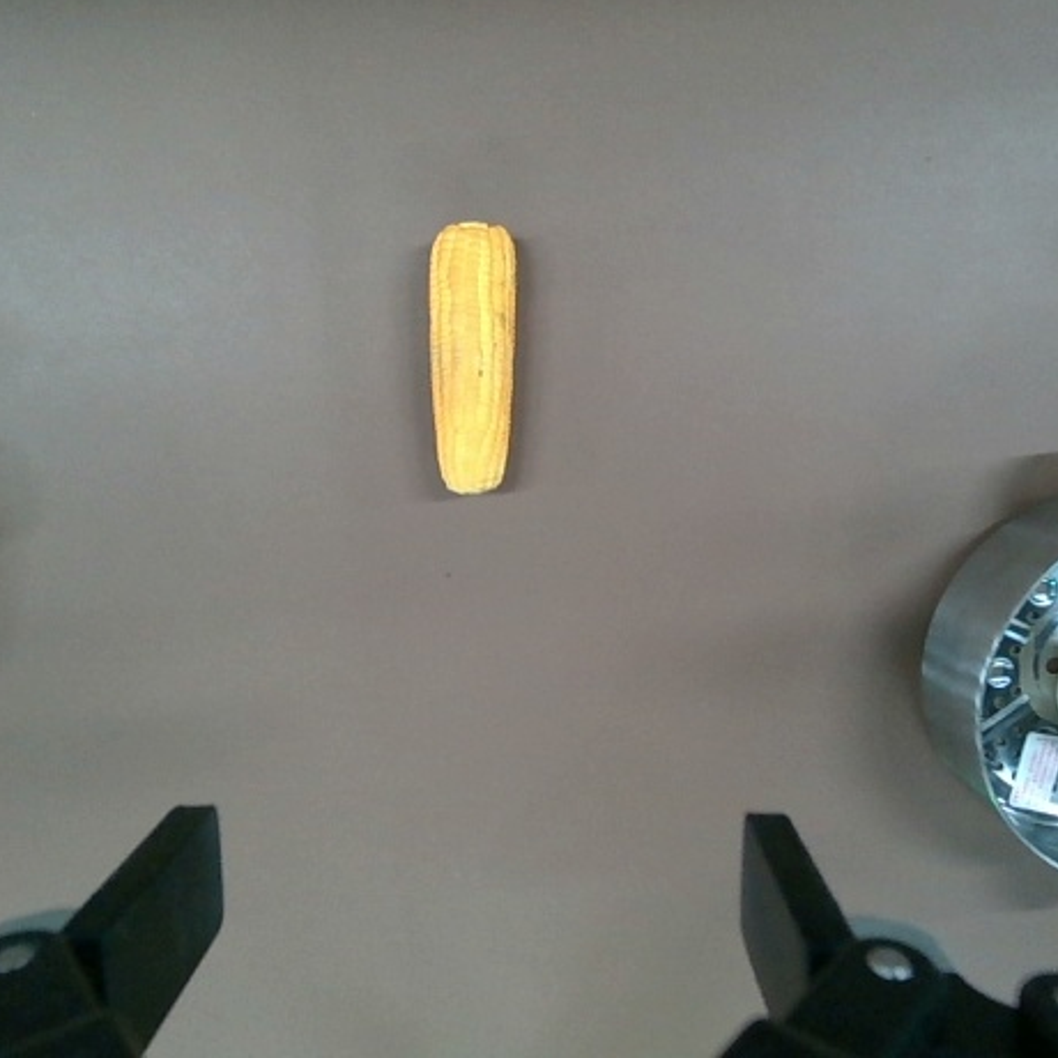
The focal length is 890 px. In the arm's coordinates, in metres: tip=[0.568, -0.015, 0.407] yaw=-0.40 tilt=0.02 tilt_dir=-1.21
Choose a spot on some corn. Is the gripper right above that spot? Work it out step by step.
Corn: at (474, 258)
Going straight down, the gripper lands at: (515, 520)
Error right in the image ~ -0.019 m
Error up in the image ~ 0.154 m
Image right, in the arm's axes = (cos(yaw), sin(yaw)) = (cos(-0.40), sin(-0.40)) = (0.921, -0.389)
Image up, in the arm's axes = (-sin(yaw), cos(yaw)) = (0.389, 0.921)
Move = error right * image right + error up * image up = -0.019 * (0.921, -0.389) + 0.154 * (0.389, 0.921) = (0.042, 0.149) m
Goal = tip + move = (0.568, -0.015) + (0.042, 0.149) = (0.610, 0.134) m
Distance to move = sqrt(0.042**2 + 0.149**2) = 0.155 m
Lined up (within 0.02 m)? 0.155 >= 0.02, so no
